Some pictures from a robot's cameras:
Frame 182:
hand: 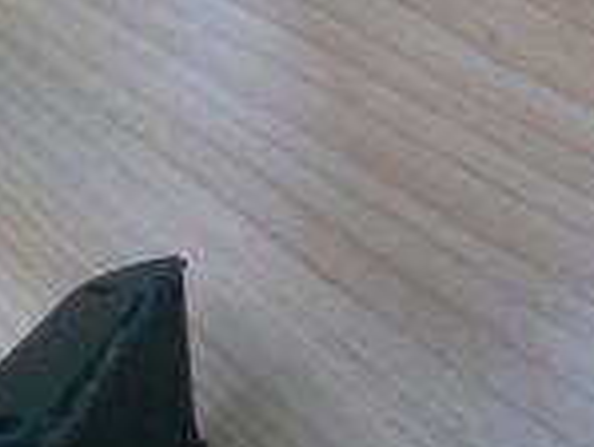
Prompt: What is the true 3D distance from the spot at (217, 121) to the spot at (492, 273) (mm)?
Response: Approx. 47 mm.

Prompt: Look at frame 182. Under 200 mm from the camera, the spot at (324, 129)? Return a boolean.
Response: True

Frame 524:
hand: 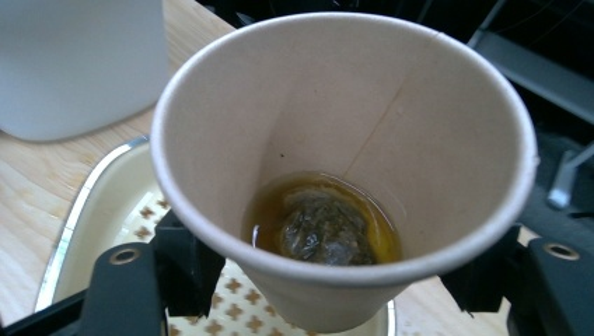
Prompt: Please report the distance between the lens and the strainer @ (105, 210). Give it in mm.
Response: Approx. 149 mm.

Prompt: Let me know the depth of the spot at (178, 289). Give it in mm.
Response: Approx. 69 mm.

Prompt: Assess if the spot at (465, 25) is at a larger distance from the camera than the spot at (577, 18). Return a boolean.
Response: True

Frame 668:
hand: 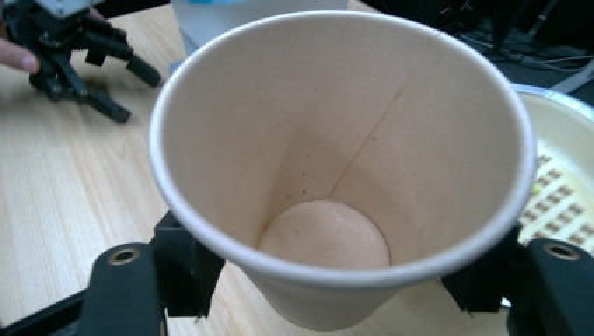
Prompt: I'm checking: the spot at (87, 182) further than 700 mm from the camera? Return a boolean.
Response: False

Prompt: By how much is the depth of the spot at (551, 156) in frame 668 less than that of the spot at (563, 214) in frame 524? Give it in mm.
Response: 1090 mm.

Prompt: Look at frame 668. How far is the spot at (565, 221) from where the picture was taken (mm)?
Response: Approx. 165 mm.

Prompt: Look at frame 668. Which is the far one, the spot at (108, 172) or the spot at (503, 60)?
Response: The spot at (503, 60).

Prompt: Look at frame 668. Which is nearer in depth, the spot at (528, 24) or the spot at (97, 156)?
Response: The spot at (97, 156).

